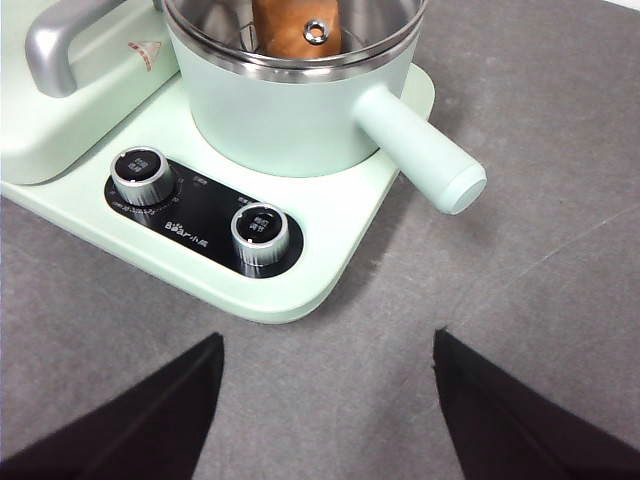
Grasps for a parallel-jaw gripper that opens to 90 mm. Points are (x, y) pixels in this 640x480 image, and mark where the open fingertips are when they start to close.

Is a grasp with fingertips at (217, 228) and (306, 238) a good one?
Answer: Yes

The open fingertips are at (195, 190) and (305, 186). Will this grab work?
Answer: No

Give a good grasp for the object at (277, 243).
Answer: [[214, 242], [304, 237]]

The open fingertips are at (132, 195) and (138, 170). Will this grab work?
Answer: No

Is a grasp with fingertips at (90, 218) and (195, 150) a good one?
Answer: No

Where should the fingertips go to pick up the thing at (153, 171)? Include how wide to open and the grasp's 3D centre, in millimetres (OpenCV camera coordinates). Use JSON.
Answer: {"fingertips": [[94, 158], [200, 206]], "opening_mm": 79, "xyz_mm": [-115, -36, 287]}

